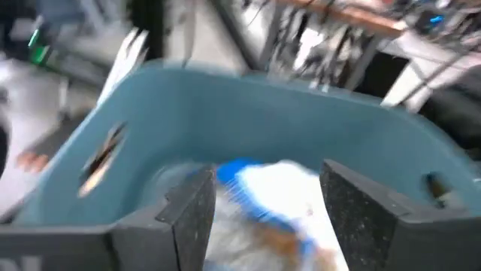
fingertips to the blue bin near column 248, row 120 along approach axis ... 137 millimetres
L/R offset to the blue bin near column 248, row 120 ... Left by 4 millimetres
